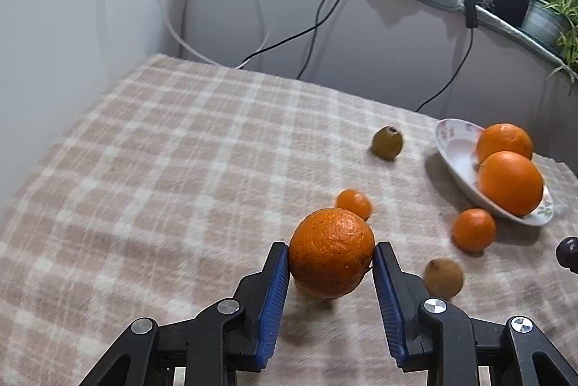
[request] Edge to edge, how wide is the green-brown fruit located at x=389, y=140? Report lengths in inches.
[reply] Roughly 1.2 in
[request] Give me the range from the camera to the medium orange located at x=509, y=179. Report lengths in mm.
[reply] Roughly 249 mm
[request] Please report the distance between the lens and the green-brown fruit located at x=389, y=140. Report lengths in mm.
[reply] Roughly 287 mm
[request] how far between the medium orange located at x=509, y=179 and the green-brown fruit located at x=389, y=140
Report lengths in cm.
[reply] Roughly 12.7 cm
